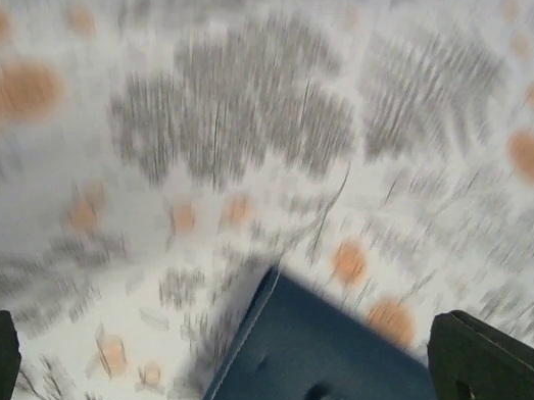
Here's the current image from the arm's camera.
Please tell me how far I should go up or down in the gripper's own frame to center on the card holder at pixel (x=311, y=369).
3.5 in down.

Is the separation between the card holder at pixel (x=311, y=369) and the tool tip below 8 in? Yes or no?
Yes.

